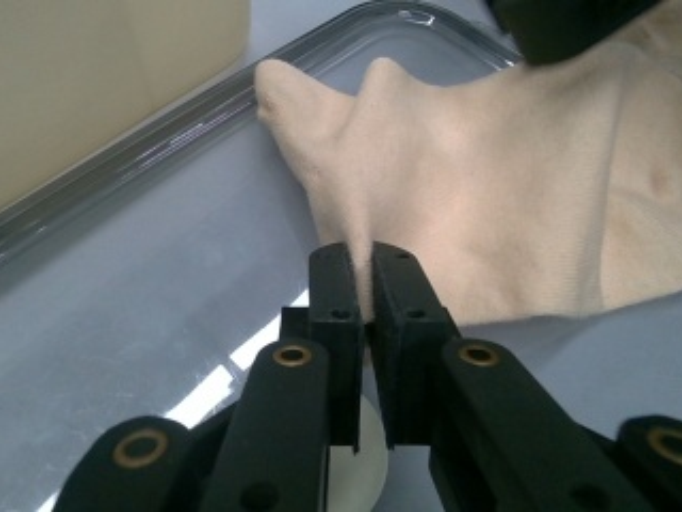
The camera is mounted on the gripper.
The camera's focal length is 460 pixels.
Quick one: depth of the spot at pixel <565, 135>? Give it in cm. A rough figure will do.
12 centimetres.
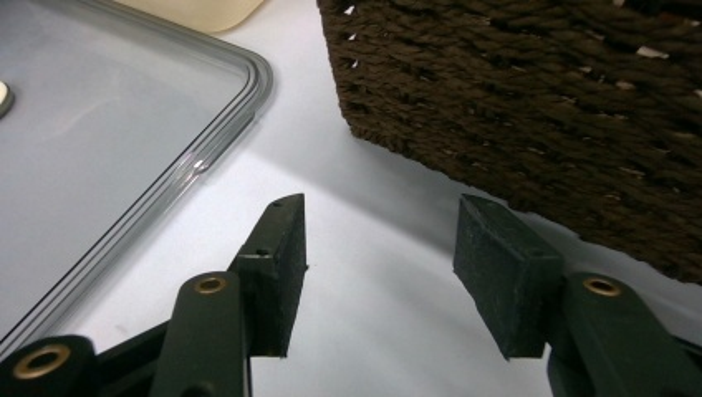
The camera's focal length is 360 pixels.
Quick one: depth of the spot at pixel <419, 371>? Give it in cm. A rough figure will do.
12 centimetres.
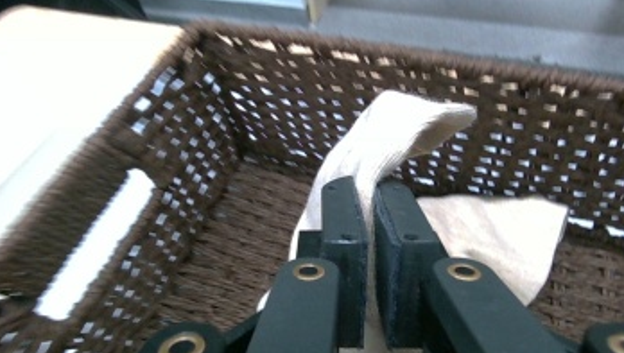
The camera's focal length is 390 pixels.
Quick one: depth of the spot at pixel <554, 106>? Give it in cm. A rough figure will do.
19 centimetres.
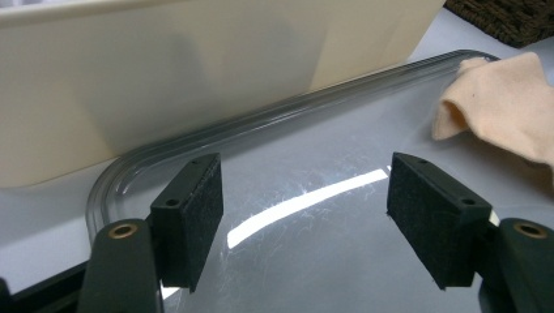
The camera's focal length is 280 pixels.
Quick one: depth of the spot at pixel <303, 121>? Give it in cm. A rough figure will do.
17 centimetres.
